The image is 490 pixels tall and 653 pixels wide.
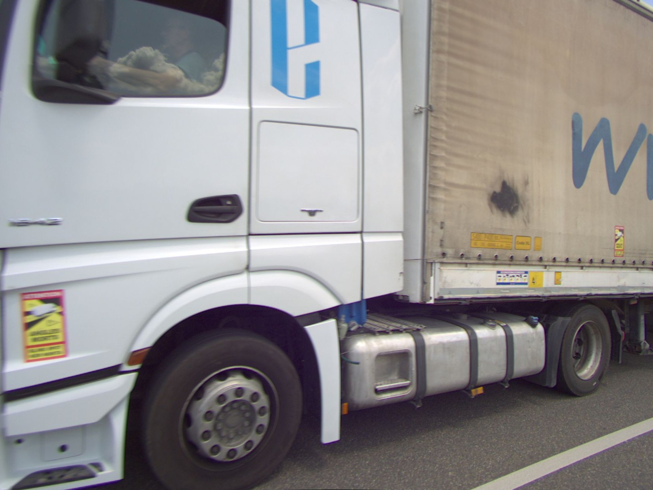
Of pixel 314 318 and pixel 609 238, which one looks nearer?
pixel 314 318

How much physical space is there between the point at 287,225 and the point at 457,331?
6.29ft

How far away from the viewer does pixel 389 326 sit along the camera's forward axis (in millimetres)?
3180

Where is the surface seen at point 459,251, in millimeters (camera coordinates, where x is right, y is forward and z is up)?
(1067, 3191, -50)

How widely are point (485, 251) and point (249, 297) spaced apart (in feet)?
6.89

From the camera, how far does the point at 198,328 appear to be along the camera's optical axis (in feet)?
7.44

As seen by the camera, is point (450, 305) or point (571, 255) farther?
point (571, 255)

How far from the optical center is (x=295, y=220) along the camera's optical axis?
2.52m

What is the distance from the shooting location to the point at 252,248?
2426 millimetres

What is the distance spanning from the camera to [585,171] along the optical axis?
400 cm

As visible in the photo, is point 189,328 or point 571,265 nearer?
point 189,328

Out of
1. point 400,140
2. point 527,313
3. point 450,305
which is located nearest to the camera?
point 400,140

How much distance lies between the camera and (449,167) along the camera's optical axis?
3138mm

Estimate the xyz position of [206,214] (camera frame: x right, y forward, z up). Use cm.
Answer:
(-69, 232, 17)

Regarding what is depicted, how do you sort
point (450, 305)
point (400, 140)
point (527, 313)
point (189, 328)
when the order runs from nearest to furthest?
point (189, 328), point (400, 140), point (450, 305), point (527, 313)

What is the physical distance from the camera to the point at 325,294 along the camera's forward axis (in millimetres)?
2591

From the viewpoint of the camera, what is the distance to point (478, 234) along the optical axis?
3.41 metres

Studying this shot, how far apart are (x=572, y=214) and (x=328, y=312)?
9.31 feet

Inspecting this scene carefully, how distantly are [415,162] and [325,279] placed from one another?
1114 millimetres

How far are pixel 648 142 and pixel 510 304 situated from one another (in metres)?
2.82

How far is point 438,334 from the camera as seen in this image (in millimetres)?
3276

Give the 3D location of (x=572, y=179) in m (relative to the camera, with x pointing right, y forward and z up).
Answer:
(2.42, 3.91, 0.62)

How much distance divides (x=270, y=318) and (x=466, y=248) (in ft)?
5.62
